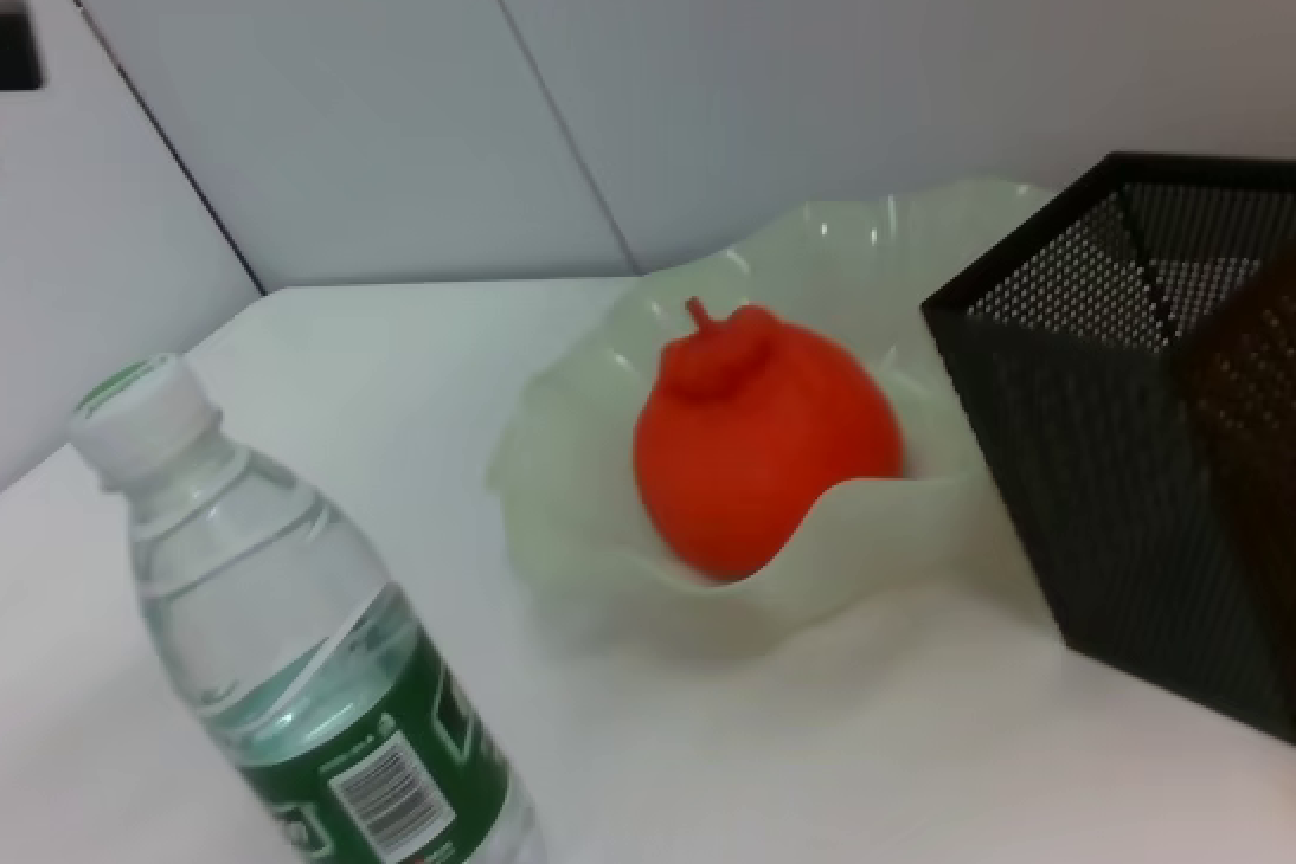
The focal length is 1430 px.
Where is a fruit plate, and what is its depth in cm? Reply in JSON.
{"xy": [562, 531], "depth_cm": 47.8}
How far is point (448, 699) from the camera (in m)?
0.380
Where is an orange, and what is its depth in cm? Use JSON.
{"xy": [764, 434], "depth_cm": 45.3}
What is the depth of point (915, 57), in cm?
57.1
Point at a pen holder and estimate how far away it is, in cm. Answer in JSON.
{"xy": [1155, 434], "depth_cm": 29.9}
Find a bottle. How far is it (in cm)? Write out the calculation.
Position in the image: (313, 697)
Edge pixels: (196, 719), (394, 581)
Size in the image = sqrt((394 - 196)^2 + (719 - 581)^2) = 241 px
Physical size ≈ 5.9 cm
Distance = focal length * physical size / size in the image = 1430 * 5.9 / 241 = 35.0 cm
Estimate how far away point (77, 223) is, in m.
0.974
